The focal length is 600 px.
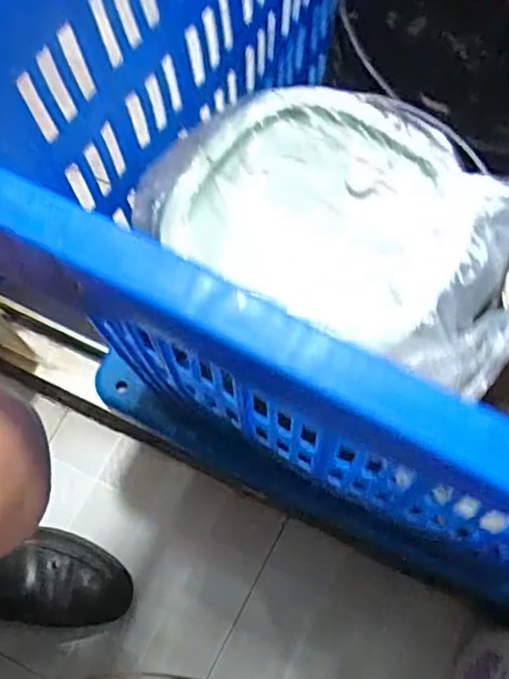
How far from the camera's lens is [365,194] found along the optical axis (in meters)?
0.407

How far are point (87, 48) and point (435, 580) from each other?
563 millimetres

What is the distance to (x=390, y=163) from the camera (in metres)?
0.409

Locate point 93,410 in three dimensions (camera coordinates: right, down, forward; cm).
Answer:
(-19.5, 9.2, 72.1)

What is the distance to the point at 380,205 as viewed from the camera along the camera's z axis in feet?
1.323

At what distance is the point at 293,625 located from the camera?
62.8 cm

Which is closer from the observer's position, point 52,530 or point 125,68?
point 125,68

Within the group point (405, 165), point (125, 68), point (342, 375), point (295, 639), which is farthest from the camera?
point (295, 639)

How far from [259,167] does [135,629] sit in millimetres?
498

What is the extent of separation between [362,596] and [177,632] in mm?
215

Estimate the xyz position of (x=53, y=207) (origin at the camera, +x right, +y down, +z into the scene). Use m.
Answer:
(-0.066, -0.040, 0.211)

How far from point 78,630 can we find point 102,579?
0.208ft

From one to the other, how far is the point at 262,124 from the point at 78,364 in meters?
0.410

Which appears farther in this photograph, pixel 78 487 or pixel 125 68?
pixel 78 487

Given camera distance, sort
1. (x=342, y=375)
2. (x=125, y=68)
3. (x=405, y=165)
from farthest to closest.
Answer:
(x=405, y=165) → (x=125, y=68) → (x=342, y=375)

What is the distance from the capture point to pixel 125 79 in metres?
0.373

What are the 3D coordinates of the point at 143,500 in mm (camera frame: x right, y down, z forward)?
(-133, 195, 687)

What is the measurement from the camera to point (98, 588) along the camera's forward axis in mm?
618

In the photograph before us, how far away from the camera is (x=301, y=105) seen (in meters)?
0.429

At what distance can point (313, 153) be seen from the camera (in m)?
0.417

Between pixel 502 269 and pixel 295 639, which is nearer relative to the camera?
pixel 502 269

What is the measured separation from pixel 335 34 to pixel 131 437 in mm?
448

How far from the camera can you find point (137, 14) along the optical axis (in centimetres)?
36.3
